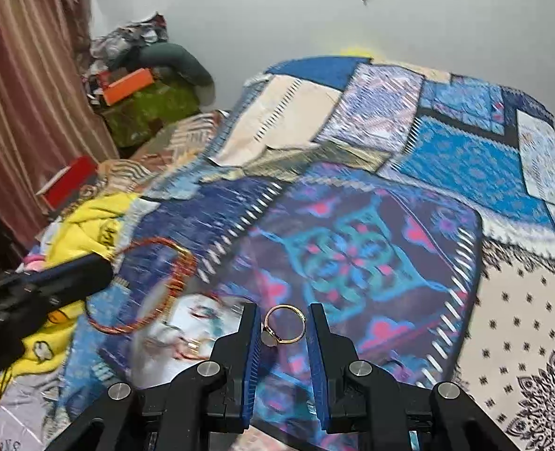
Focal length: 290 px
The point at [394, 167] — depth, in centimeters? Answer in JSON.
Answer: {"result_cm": 35.2}
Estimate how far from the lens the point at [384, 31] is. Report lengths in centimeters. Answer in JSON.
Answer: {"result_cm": 104.2}
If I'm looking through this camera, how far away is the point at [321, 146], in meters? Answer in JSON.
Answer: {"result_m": 0.433}
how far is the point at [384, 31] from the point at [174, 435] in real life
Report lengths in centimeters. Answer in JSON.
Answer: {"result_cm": 145.7}
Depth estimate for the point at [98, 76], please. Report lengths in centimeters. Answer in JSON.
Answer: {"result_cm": 132.5}
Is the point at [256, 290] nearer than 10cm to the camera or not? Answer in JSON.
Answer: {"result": false}
